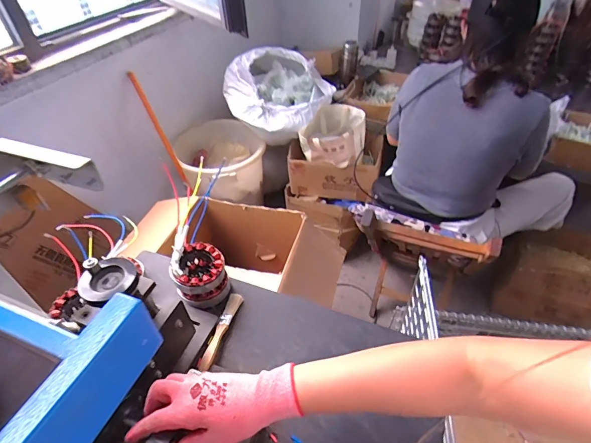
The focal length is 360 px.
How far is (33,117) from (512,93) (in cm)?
127.8

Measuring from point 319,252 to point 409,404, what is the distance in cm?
78.6

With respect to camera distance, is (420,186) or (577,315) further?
(577,315)

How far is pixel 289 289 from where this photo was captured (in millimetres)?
1059

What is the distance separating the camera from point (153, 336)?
235 mm

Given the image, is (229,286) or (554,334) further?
(554,334)

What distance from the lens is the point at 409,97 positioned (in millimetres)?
1025

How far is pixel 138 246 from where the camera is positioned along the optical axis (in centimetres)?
120.9

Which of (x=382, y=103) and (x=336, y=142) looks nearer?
(x=336, y=142)

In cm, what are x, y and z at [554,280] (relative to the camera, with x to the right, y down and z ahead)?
(88.5, 20.2, 123.6)

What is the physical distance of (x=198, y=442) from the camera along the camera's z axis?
0.360m

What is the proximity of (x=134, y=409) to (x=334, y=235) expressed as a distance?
46.47 inches

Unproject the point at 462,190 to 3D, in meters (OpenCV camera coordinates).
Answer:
(0.470, -0.088, 1.015)

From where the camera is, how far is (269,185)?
1927mm

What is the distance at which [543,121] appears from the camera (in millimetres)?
883

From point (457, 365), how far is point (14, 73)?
1284mm

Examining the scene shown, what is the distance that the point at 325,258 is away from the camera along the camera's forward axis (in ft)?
3.741

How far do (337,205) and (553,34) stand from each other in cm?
108.2

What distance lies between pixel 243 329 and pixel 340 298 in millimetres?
974

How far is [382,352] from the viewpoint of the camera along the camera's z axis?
1.226 ft

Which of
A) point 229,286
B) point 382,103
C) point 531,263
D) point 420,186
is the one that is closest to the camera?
point 229,286

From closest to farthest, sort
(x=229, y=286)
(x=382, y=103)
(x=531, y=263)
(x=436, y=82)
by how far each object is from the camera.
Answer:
(x=229, y=286)
(x=436, y=82)
(x=531, y=263)
(x=382, y=103)

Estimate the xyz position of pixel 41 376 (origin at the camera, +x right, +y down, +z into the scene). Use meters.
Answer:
(-0.125, 0.076, 0.177)
